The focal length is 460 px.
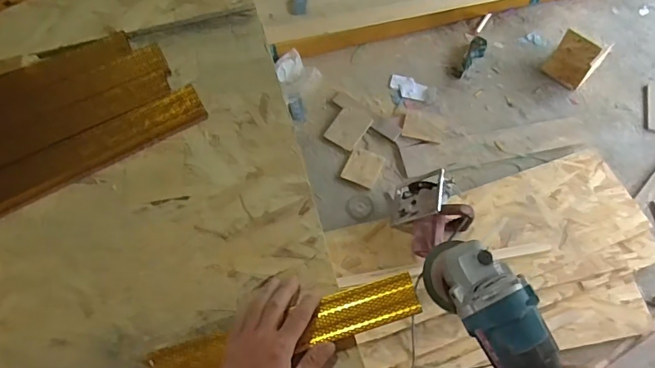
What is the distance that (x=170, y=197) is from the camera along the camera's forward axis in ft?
2.024

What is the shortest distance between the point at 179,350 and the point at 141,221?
6.88 inches

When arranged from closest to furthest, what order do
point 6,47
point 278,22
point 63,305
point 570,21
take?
point 63,305
point 6,47
point 278,22
point 570,21

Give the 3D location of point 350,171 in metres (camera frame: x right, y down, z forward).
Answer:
(0.077, -0.041, 1.521)

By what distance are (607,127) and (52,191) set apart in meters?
1.601

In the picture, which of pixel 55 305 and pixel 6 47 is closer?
pixel 55 305

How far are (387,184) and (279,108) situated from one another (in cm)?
87.0

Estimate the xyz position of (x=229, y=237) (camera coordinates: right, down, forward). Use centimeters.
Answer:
(-12.1, 6.7, 58.9)

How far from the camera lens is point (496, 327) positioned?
433mm

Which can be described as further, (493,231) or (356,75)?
(356,75)

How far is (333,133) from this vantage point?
62.13 inches

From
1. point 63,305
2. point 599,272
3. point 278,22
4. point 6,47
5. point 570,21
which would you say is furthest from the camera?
point 570,21

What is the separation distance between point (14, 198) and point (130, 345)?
0.823ft

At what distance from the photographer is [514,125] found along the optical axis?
5.300 feet

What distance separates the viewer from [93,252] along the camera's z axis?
595 millimetres

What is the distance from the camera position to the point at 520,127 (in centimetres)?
160.6

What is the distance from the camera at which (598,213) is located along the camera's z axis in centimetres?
139.9

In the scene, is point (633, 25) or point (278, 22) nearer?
point (278, 22)

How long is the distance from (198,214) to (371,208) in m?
0.910

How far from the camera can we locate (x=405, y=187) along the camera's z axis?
4.630ft

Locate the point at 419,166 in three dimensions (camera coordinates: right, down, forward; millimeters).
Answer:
(306, -58, 1517)

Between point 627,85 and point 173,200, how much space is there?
67.24 inches

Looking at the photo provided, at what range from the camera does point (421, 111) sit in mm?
1596
